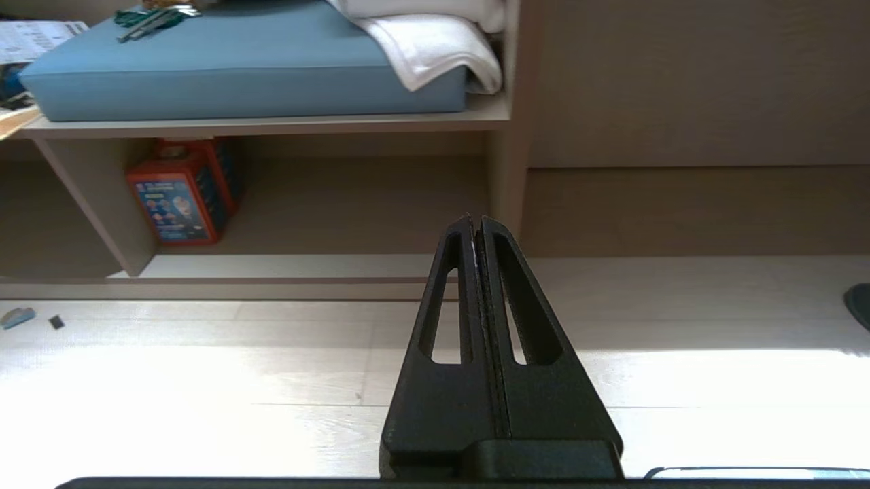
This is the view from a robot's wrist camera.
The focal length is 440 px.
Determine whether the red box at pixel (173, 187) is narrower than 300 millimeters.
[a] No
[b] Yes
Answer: b
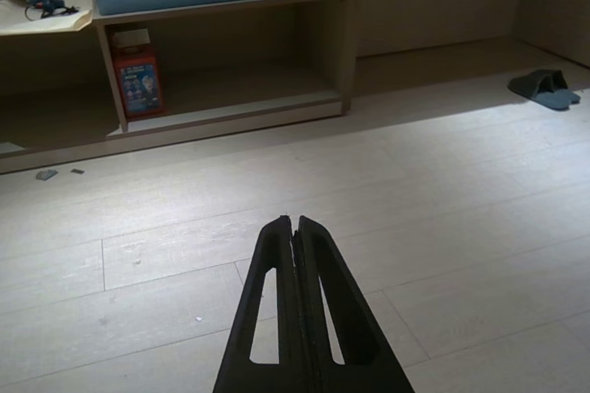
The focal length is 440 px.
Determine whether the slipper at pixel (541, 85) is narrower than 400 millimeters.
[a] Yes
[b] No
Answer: a
